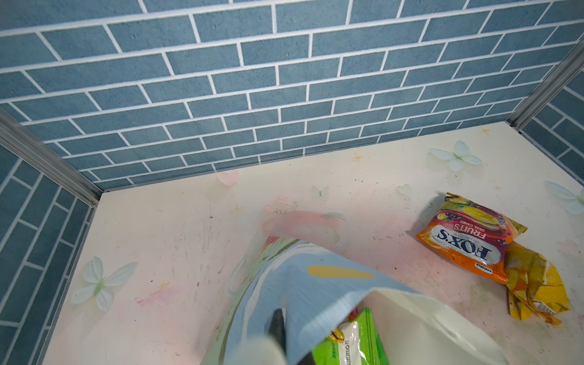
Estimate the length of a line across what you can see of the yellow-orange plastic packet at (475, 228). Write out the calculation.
True size ≈ 12.4 cm
Opposite edges: (459, 265), (485, 206)
Size in pixels = √((485 - 459)² + (265 - 206)²) = 64 px
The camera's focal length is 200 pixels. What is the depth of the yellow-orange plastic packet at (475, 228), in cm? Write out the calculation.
Distance = focal length × true size / size in pixels = 200 × 12.4 / 64 = 38.8 cm
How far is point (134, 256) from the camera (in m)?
0.422
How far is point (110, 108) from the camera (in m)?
0.390
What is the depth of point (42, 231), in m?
0.416
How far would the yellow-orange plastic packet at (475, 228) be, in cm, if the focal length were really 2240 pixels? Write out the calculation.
Distance = focal length × true size / size in pixels = 2240 × 12.4 / 64 = 434.0 cm
